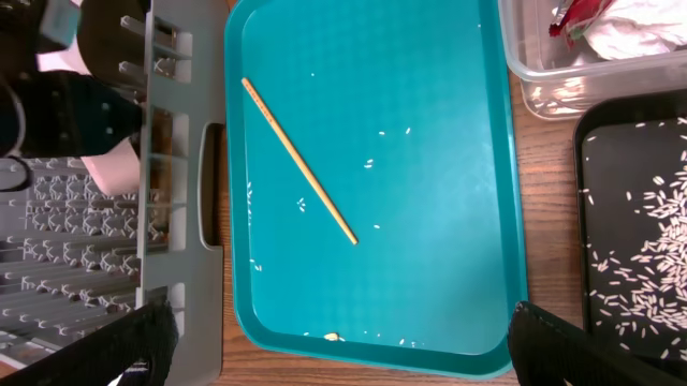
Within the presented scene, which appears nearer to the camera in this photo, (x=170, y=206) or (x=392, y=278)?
(x=392, y=278)

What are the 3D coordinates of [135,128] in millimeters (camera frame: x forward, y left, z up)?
(346, 204, 64)

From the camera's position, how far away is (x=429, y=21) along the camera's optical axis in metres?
0.323

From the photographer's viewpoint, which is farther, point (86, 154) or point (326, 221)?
point (326, 221)

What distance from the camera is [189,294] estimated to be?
15.44 inches

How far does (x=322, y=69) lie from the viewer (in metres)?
0.374

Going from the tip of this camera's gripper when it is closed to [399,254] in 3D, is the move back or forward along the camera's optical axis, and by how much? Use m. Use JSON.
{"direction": "forward", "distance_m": 0.231}

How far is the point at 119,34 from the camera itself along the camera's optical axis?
1.250 ft

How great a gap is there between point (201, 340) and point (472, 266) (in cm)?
31.4

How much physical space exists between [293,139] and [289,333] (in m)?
0.213

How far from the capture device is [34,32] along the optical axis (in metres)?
0.261

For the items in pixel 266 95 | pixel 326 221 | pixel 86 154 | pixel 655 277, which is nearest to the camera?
pixel 655 277

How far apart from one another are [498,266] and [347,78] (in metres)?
0.229

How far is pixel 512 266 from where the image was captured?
27.9cm

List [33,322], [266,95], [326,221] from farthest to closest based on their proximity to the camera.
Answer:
[33,322] → [266,95] → [326,221]

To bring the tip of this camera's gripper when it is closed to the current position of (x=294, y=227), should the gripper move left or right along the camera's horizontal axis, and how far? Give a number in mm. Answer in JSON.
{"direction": "left", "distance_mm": 50}

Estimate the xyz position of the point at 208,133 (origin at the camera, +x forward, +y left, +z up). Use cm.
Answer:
(42.3, 16.0, 7.1)

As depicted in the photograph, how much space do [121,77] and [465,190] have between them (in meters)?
0.390

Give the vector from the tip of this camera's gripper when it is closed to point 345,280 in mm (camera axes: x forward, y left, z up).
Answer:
(256, -5, -55)

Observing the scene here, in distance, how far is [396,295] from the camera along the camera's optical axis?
0.325 meters

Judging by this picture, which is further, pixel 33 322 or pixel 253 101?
pixel 33 322

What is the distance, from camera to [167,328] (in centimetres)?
9.2

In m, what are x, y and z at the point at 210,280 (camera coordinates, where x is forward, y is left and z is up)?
(0.416, 0.155, -0.106)

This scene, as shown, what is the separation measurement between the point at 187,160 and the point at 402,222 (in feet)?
0.814

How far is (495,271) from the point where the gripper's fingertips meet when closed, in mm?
234

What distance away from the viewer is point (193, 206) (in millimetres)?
399

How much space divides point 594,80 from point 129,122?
0.377 m
